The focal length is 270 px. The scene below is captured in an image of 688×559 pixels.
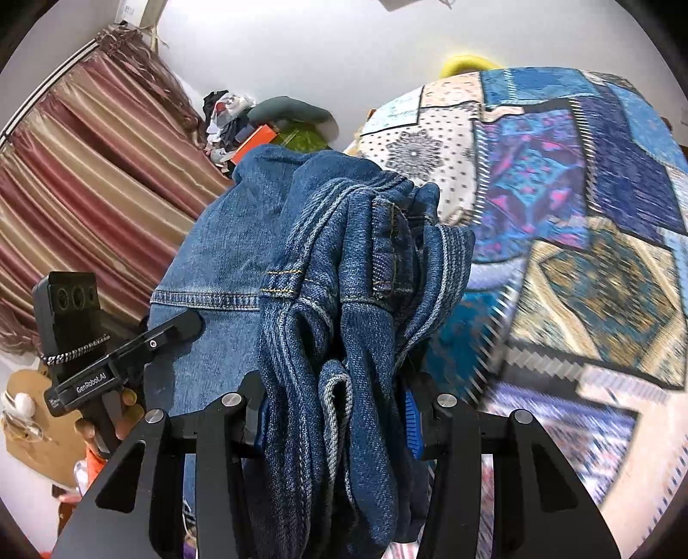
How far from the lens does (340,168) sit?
0.128m

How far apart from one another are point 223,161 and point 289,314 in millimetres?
1770

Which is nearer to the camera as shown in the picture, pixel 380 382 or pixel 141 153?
pixel 380 382

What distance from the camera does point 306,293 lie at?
3.26 inches

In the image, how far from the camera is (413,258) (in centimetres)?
9.3

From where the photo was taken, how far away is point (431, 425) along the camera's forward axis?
65 millimetres

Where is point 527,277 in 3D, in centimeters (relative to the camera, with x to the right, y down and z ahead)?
(16.3, -0.6, 18.2)

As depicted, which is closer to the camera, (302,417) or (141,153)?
(302,417)

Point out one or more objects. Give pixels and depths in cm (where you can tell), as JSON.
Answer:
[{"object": "patchwork bedspread", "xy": [580, 214]}, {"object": "jeans", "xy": [344, 267], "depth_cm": 8.8}]

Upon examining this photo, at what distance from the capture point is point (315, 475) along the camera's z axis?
0.063 m

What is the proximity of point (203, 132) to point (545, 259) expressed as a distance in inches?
85.55

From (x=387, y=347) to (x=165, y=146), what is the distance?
1.949m

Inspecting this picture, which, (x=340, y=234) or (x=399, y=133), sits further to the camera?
(x=399, y=133)

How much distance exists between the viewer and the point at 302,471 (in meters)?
0.064

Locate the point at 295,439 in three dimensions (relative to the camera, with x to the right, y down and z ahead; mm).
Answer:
(-12, 47, 69)

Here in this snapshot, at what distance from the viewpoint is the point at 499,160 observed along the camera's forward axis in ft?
0.979

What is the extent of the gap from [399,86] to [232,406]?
1.474 metres

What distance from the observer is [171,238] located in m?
1.457
